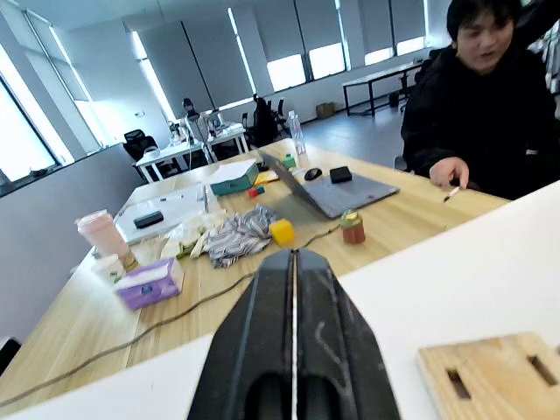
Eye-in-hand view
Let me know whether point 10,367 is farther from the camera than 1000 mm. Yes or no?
No.
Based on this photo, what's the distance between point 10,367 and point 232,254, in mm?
It's about 518 mm.
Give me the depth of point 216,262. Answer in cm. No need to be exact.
Estimated at 66 cm.
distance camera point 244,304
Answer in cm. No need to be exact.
It's about 7 cm away.
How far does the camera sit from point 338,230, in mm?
Somewhere near 643 mm.
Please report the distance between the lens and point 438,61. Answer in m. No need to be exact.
That's 0.86 m.
